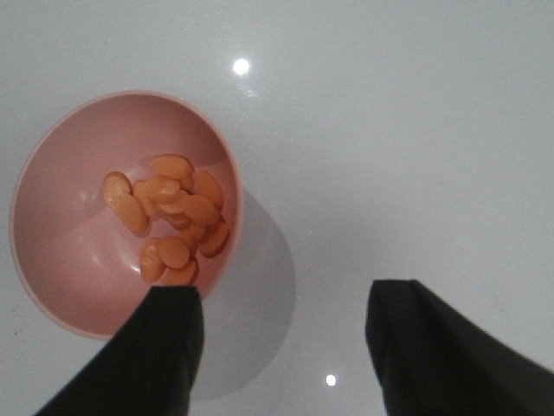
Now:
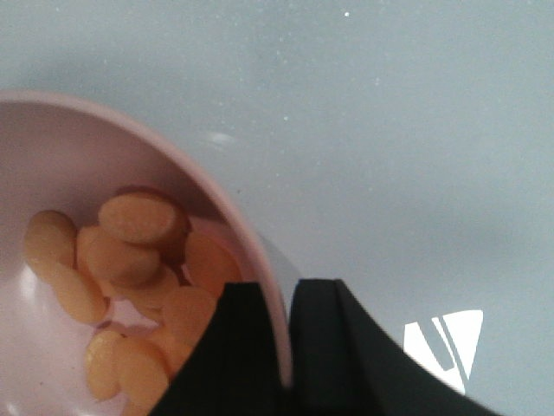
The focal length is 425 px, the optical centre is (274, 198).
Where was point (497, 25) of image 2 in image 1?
[329, 58]
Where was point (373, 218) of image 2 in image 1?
[284, 150]
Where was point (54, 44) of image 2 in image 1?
[120, 89]
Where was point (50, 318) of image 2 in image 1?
[116, 218]
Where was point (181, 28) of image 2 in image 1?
[184, 75]
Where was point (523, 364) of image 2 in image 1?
[366, 211]
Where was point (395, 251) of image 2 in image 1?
[296, 165]
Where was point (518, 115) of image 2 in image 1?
[345, 94]
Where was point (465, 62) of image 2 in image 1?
[317, 75]
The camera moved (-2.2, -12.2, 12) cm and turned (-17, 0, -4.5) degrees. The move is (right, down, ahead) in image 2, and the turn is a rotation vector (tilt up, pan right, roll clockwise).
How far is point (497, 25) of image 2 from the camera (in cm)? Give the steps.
Same point in image 1: (329, 58)
Lens distortion: small
Without the rotation = (329, 58) rotated by (17, 0, 4.5) degrees = (356, -96)
Shift in x = 356 - 497 = -141 px
Pixels from centre = 356 - 274 = 82 px
Depth = (focal length * move right - pixels from centre * move ahead) / shift = (425 * (-2.2) - 82 * 12) / (-141) = (-935 - 984) / (-141) = -1919 / (-141) = 13.6 cm
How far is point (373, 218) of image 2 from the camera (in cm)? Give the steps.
Same point in image 1: (284, 150)
Lens distortion: small
Without the rotation = (284, 150) rotated by (17, 0, 4.5) degrees = (294, 15)
Shift in y = 15 - 218 = -203 px
Pixels from centre = 15 - 198 = -183 px
Depth = (focal length * move down - pixels from centre * move ahead) / shift = (425 * (-12.2) - (-183) * 12) / (-203) = (-5185 - (-2196)) / (-203) = -2989 / (-203) = 14.7 cm
